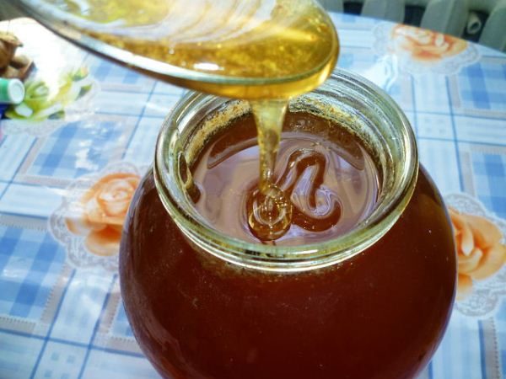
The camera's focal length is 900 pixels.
- With the gripper opened to 6 centimeters, will the honey-filled jar located at (304, 273) fit between the fingers? True or false?
= False
- What distance is the honey-filled jar located at (304, 273) from the camera at? In cm, please.
= 30.0
